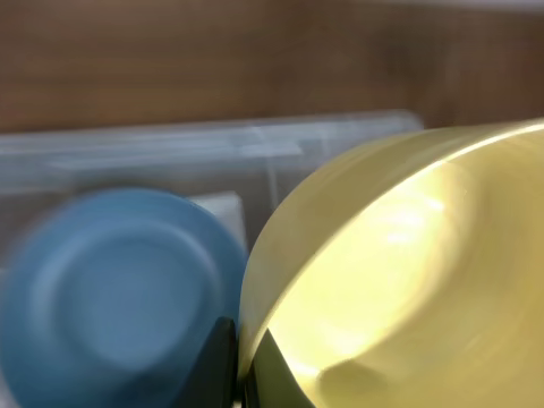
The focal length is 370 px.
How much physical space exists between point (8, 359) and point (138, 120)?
0.240 metres

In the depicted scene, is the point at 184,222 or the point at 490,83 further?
the point at 490,83

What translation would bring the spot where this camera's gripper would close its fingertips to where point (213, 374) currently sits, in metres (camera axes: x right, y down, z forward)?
(-0.002, -0.004, -0.031)

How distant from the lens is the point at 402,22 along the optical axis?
505 millimetres

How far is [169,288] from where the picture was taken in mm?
339

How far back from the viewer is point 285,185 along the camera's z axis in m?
0.423

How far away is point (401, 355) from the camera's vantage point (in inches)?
5.86

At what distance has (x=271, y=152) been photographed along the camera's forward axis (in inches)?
16.52

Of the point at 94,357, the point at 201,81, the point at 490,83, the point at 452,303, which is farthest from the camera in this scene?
the point at 490,83

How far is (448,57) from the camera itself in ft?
1.743

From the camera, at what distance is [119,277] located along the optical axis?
12.78 inches

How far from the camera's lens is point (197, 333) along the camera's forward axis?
336 millimetres

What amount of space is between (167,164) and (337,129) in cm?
21.0

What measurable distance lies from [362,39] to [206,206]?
296 millimetres

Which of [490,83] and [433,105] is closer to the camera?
[433,105]

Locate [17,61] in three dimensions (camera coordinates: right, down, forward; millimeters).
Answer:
(-240, -134, 327)

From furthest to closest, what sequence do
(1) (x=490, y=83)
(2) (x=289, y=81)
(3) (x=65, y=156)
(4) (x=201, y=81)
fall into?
(1) (x=490, y=83) > (2) (x=289, y=81) > (4) (x=201, y=81) > (3) (x=65, y=156)

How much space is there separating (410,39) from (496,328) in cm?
46.4

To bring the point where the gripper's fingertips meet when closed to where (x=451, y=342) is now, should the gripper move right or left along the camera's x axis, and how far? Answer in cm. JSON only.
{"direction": "right", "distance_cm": 7.8}

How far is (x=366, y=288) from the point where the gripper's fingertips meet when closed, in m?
0.064

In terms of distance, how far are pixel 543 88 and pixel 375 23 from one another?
0.315 metres

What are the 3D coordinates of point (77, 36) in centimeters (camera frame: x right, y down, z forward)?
(-19.2, -16.6, 34.9)

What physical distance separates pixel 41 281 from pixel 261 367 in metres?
0.301

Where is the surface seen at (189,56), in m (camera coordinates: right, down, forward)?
(-0.089, -0.160, 0.391)

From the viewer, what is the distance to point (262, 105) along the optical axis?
1.375 ft

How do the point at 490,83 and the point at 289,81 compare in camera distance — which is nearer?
the point at 289,81

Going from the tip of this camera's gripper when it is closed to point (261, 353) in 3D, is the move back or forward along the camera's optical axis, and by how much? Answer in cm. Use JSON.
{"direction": "back", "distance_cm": 2.3}
